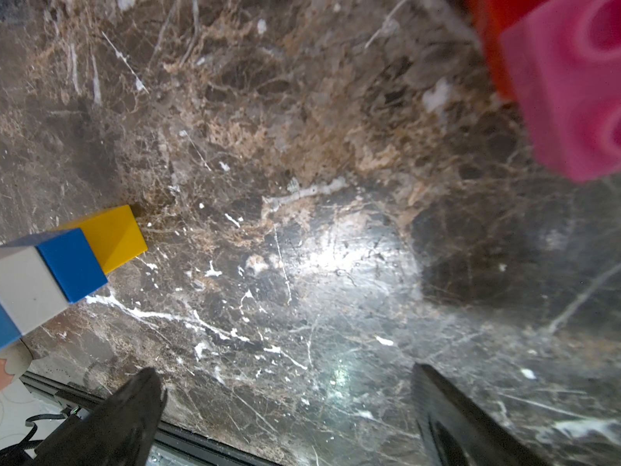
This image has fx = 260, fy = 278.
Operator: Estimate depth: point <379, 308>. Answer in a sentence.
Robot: Measured from the camera, point <379, 308> is 0.132 m away.
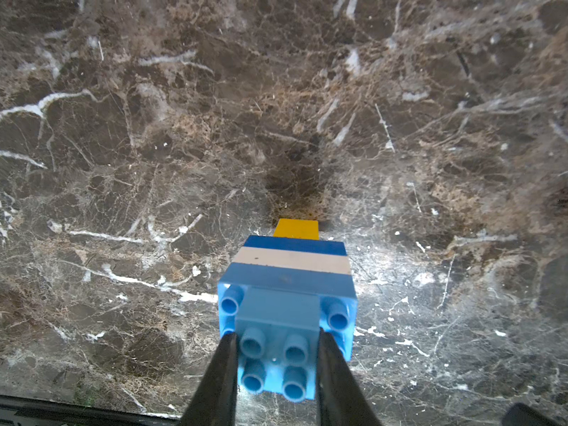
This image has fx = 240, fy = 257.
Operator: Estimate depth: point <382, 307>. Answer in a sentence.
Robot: Measured from the camera, point <382, 307> is 0.210 m away.
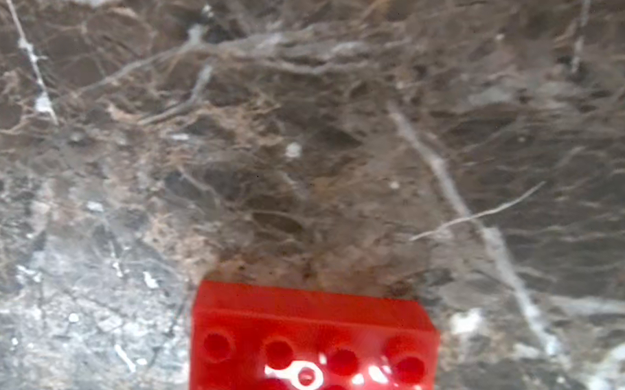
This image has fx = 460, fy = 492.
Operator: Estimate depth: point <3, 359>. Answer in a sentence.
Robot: Measured from the camera, point <3, 359> is 0.136 m away.
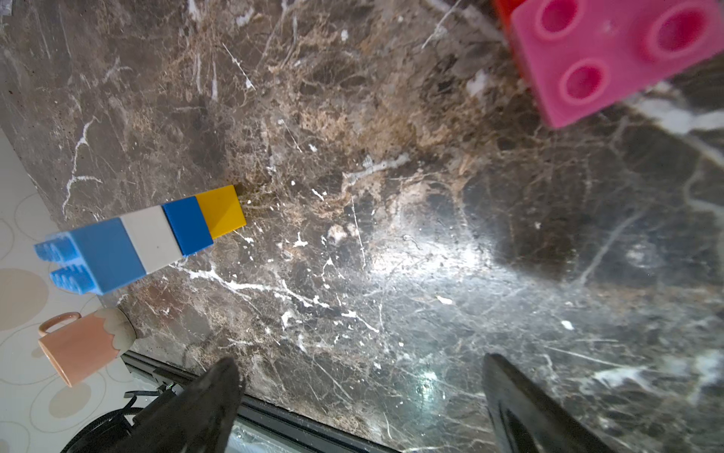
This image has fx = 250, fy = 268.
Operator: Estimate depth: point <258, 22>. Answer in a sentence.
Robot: Measured from the camera, point <258, 22> is 0.146 m away.
